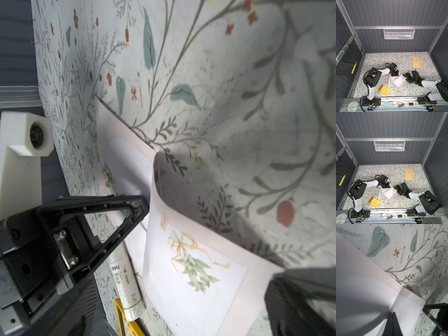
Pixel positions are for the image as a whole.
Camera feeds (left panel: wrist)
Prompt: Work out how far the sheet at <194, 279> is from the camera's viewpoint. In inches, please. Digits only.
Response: 6

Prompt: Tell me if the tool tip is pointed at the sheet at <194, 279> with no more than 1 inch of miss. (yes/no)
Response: No.

